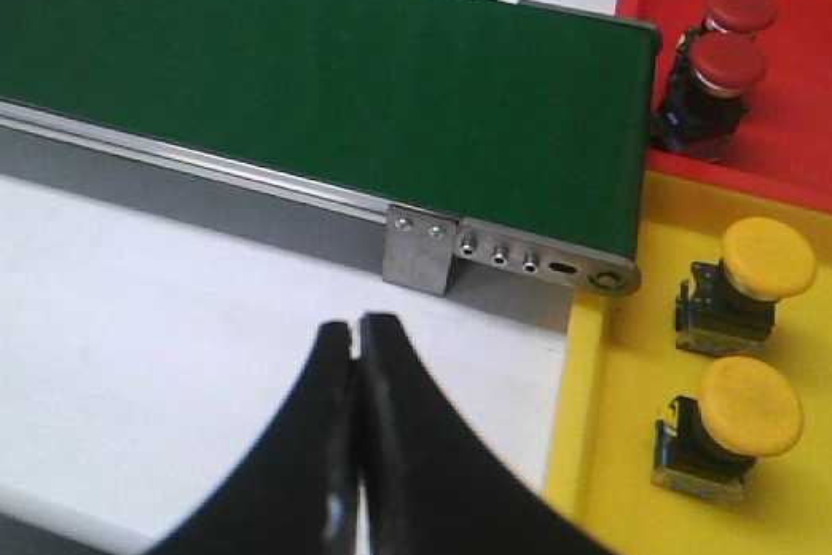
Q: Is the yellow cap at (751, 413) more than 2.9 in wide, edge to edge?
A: no
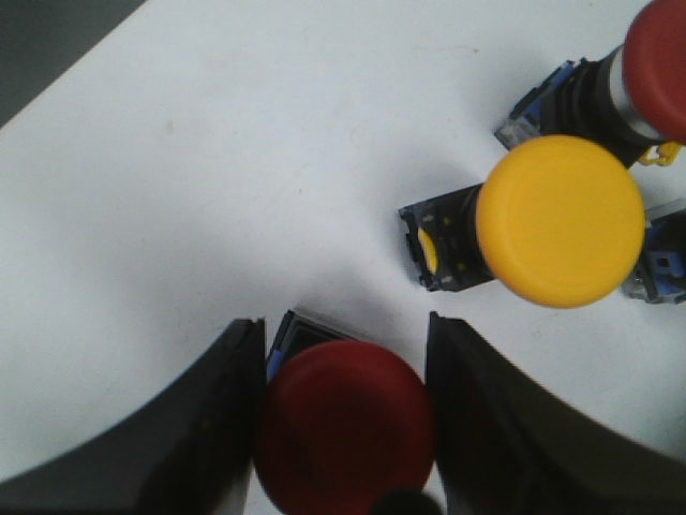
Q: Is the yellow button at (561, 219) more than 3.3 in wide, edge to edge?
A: no
